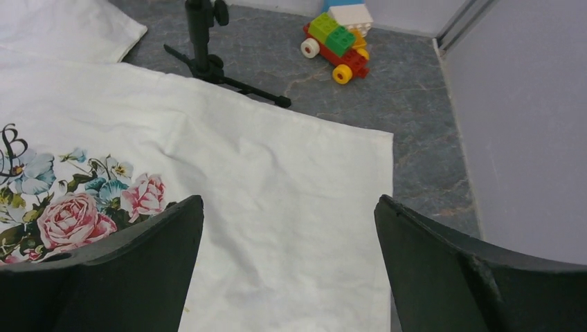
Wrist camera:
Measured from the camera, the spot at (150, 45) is 0.42 meters away.
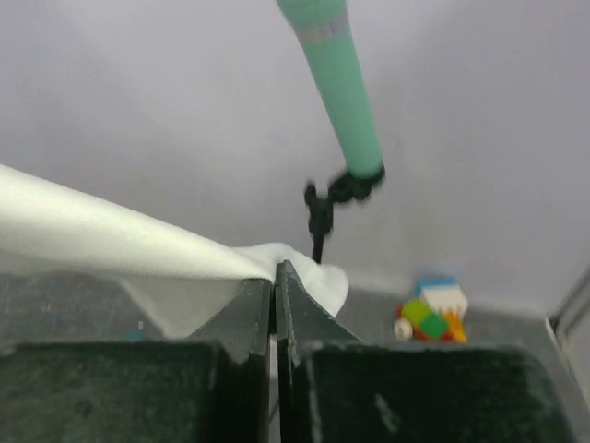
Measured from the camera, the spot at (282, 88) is 0.53 meters away.
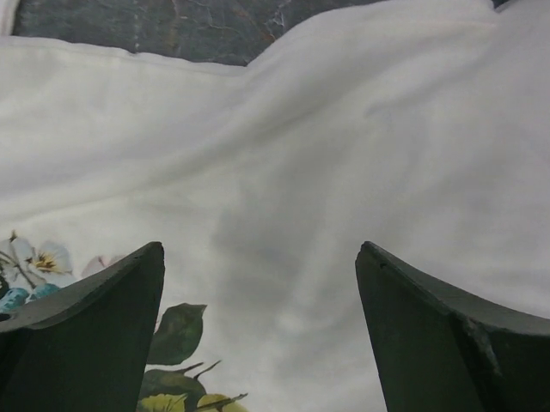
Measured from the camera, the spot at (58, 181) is 0.19 meters away.
